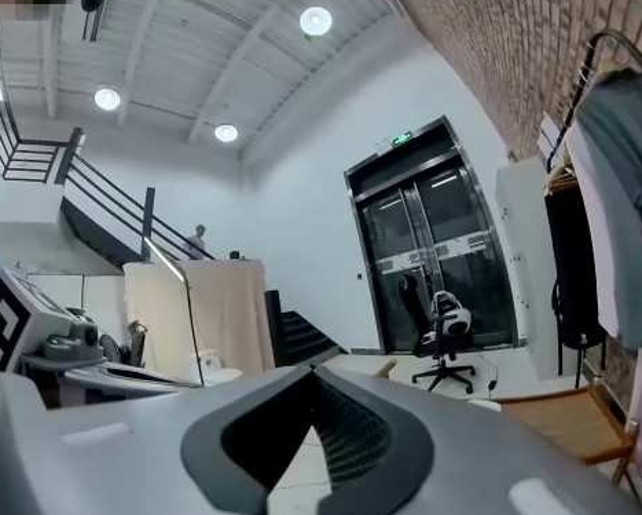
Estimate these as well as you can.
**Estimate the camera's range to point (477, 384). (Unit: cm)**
147.6 centimeters.

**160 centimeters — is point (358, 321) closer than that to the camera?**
No.

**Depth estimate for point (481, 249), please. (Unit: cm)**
238.2 centimeters.

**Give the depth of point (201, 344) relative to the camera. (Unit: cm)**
225.3 centimeters.

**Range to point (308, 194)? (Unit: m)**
4.183 meters.

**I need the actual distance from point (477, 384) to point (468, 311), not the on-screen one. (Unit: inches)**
28.3 inches.

